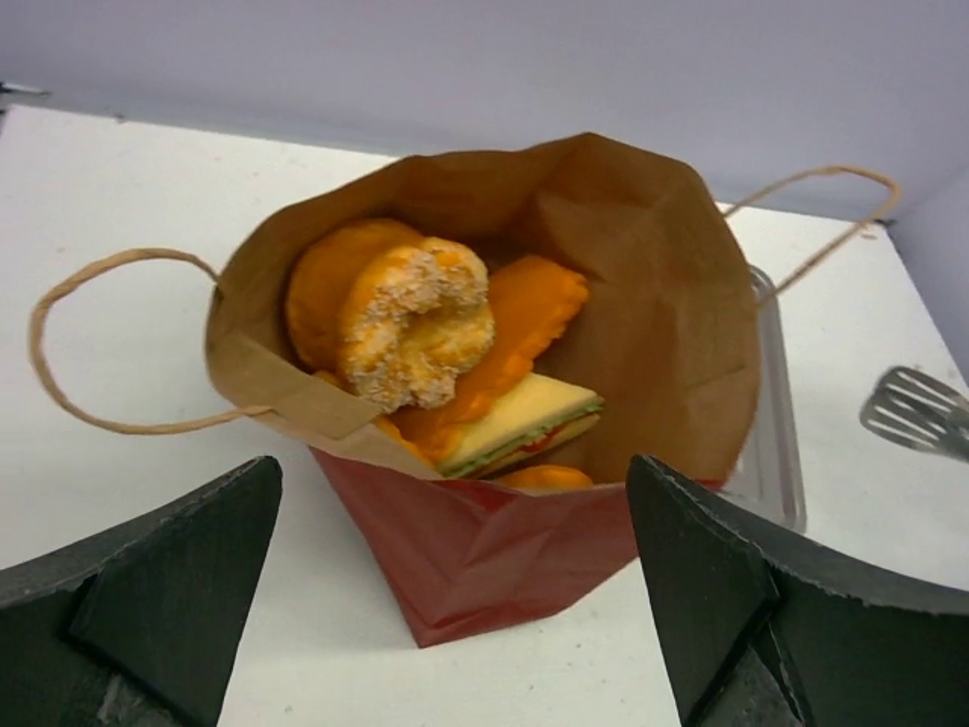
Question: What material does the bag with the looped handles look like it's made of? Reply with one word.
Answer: Paper

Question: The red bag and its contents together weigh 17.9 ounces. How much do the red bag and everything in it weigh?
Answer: The red bag and its contents weigh 17.9 ounces.

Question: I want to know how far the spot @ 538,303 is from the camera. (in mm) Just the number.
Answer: 451

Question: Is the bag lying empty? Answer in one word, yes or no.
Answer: No

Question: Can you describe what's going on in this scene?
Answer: An open bag, red outside and brown inside, stands on a white surface with a dark gripper finger on either side in the foreground. Inside it are food-like items, including a crusty ring-shaped piece, some orange pieces and a triangular sandwich. A clear tray sits partly hidden behind the bag, and a slotted utensil pokes in from the right.

